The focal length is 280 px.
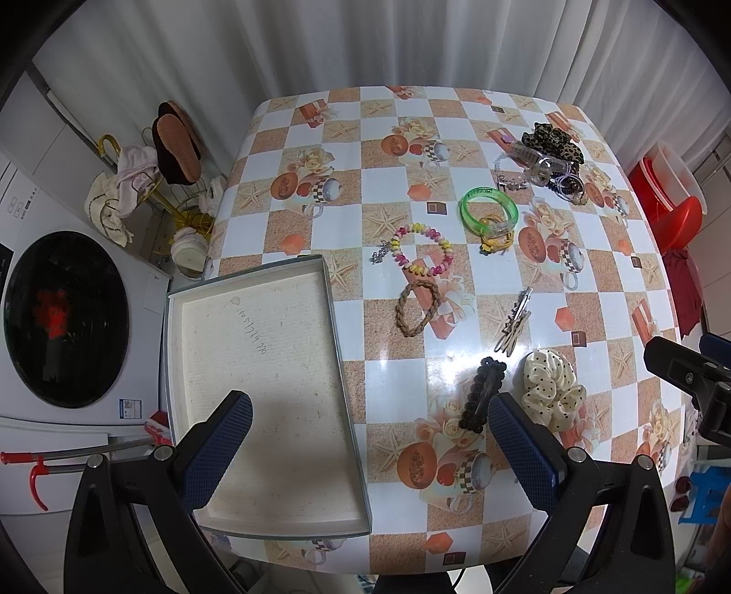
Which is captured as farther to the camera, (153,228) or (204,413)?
(153,228)

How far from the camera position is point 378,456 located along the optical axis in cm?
26.7

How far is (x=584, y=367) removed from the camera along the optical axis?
0.890 ft

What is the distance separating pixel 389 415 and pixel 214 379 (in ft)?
0.675

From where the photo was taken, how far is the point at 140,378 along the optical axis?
73.5 cm

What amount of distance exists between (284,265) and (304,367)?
0.368ft

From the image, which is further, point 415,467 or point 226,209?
point 226,209

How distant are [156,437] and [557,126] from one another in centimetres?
128.9

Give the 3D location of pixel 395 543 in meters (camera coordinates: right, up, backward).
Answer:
(0.030, -0.258, -0.234)

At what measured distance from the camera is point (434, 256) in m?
0.323

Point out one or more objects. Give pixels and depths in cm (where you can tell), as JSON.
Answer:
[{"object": "braided brown ring", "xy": [417, 307]}, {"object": "coloured bead bracelet", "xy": [423, 249]}, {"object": "green bangle", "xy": [488, 211]}, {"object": "washing machine", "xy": [60, 320]}, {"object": "cream dotted scrunchie", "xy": [551, 389], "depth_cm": 23.4}, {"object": "patterned table", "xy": [393, 352], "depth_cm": 29.6}]

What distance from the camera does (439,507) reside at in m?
0.245

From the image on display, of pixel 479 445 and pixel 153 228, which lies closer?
pixel 479 445

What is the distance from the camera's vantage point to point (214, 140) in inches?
26.27

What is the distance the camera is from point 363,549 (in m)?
0.234

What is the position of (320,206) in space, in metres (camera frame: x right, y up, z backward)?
(-0.065, 0.141, -0.354)

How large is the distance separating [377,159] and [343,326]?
0.829 feet

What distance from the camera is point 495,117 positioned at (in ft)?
1.301
